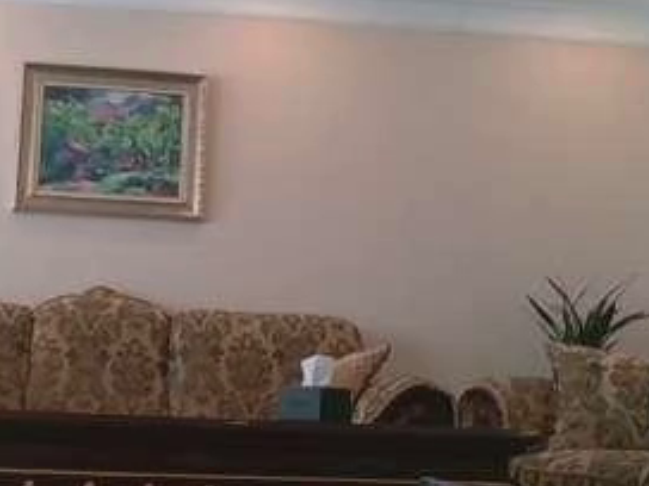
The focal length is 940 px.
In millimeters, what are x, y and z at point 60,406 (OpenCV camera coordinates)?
(-966, 603, 3324)

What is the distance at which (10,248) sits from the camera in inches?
146.09

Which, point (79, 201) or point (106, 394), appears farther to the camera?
point (79, 201)

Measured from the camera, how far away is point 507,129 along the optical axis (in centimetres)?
439.3

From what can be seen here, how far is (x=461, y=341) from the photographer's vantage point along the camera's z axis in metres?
4.129

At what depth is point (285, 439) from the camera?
1.723m

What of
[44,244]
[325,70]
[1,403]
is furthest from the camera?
[325,70]

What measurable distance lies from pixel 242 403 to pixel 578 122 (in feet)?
7.200

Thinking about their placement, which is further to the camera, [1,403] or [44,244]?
[44,244]

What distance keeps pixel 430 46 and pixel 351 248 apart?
1019mm

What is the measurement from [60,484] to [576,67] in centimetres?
356.1

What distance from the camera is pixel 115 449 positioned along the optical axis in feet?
5.386

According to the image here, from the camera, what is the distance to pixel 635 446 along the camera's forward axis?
8.765 feet

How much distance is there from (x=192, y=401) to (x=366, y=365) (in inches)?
26.66

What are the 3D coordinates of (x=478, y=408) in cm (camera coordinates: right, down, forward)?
(45.6, 50.5, 293.6)

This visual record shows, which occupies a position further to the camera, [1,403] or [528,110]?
[528,110]

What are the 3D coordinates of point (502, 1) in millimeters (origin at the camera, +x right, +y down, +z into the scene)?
(786, -1098, 4497)

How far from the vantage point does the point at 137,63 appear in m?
4.008

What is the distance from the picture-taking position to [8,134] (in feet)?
12.461

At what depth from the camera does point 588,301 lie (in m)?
4.330

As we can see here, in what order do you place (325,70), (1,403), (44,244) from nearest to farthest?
(1,403) < (44,244) < (325,70)

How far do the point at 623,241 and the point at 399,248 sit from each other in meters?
1.030

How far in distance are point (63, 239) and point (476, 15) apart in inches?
83.83
